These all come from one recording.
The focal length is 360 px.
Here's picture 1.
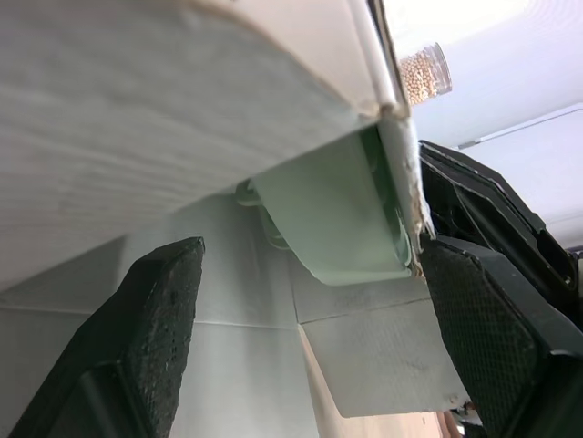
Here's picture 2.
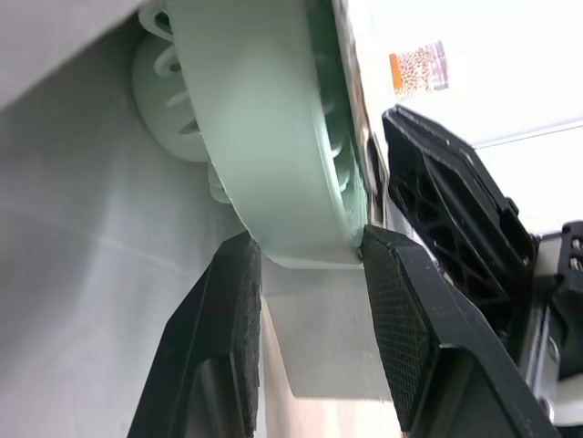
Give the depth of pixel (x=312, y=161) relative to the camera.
3 in
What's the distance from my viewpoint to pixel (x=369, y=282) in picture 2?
3 in
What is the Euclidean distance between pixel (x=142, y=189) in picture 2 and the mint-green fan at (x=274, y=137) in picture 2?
3 in
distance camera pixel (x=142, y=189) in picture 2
5 in
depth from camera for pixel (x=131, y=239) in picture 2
5 in
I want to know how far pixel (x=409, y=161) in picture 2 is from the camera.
5 in
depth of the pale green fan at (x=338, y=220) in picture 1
4 in
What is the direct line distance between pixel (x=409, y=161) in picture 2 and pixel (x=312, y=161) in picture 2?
3 in
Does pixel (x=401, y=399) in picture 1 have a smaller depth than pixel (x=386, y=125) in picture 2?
no
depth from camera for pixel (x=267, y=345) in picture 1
7 in
